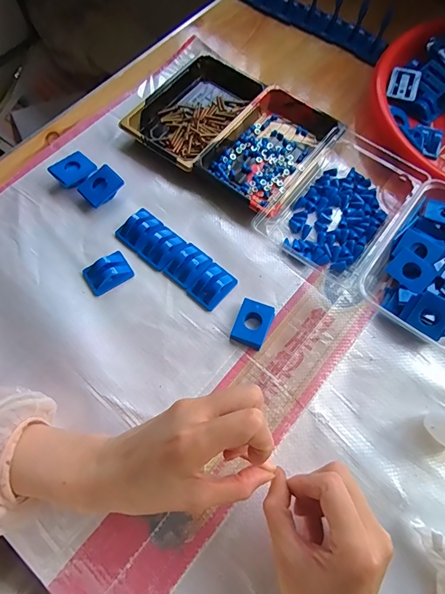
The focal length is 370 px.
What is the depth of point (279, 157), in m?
0.416
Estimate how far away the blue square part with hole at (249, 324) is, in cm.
36.6
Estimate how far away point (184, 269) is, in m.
0.384
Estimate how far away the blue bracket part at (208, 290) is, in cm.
38.1
